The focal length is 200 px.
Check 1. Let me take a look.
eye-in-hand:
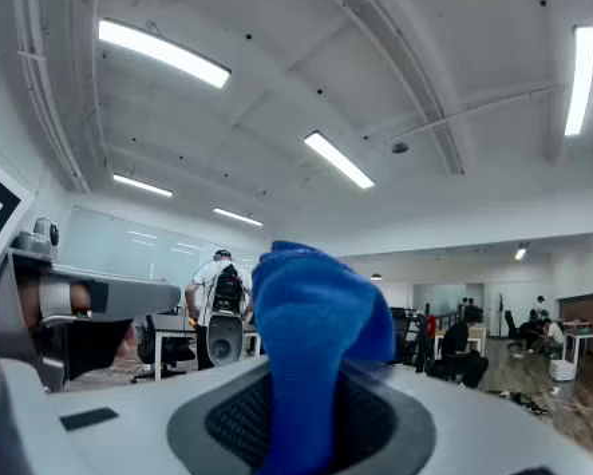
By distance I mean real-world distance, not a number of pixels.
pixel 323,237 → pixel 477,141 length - 3.58m
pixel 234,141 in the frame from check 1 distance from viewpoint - 3.48m
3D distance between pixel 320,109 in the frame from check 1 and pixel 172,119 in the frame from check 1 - 2.49m
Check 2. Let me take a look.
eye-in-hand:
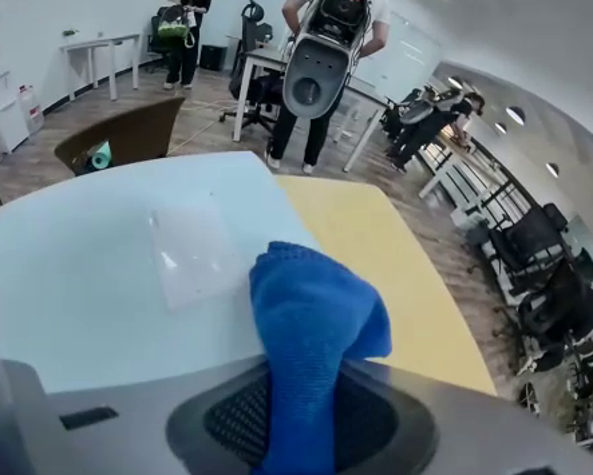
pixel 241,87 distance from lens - 1.41m
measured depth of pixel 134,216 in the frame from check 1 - 4.07m
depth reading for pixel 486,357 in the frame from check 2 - 1.10m
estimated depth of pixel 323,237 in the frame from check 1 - 4.80m
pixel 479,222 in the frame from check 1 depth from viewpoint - 2.39m
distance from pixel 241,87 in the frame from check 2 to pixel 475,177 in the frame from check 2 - 3.45m
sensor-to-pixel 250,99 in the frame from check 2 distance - 1.66m
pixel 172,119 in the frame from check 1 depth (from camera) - 2.97m
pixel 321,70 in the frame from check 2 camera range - 0.96m
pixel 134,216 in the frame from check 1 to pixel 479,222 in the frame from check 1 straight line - 6.77m
